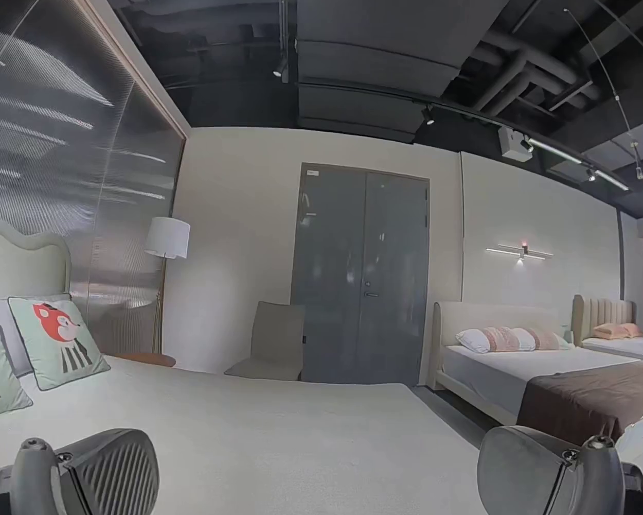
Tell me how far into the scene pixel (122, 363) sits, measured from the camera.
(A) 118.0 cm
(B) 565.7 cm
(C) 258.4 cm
(A) 118.0 cm
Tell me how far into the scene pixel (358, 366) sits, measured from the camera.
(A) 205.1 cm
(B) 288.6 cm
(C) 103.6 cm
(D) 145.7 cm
(B) 288.6 cm
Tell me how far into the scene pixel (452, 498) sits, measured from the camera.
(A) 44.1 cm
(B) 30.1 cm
(A) 44.1 cm
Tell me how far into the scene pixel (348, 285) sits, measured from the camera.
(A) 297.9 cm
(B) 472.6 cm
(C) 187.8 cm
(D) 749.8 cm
(A) 297.9 cm
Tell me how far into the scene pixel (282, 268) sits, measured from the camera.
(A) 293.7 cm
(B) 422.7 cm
(A) 293.7 cm
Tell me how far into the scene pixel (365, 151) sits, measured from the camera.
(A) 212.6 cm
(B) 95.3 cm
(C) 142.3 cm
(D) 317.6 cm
(D) 317.6 cm
